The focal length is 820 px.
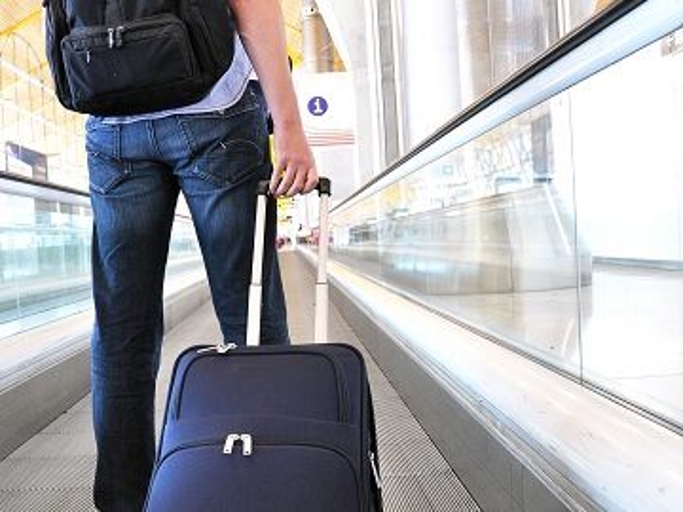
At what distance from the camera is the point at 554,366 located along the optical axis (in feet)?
7.80

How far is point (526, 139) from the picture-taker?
272 centimetres

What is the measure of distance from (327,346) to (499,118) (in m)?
1.43

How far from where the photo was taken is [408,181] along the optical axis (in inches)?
217

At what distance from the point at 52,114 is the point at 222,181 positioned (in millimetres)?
40436

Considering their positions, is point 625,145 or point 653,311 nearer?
point 625,145

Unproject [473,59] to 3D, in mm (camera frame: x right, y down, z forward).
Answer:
(2120, -3193, 13579)

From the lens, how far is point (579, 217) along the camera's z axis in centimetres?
228

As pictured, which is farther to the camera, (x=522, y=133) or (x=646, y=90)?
(x=522, y=133)

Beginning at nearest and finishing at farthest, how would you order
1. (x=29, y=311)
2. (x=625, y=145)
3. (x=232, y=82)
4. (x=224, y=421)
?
(x=224, y=421)
(x=232, y=82)
(x=625, y=145)
(x=29, y=311)

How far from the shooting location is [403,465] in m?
2.67

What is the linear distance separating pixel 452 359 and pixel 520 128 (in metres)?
0.80

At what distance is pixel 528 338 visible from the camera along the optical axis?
270 centimetres

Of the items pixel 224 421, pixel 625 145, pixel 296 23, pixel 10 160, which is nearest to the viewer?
pixel 224 421

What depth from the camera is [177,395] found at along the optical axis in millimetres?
1486

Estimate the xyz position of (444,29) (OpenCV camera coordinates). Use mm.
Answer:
(1627, -3613, 13258)

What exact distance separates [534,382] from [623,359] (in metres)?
0.24

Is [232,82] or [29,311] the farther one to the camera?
[29,311]

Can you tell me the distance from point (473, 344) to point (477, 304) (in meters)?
0.52

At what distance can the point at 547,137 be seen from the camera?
2497 millimetres

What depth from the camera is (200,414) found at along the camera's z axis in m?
1.45

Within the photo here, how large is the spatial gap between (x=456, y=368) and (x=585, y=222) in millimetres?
679

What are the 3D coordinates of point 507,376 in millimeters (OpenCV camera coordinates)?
(459, 336, 2342)
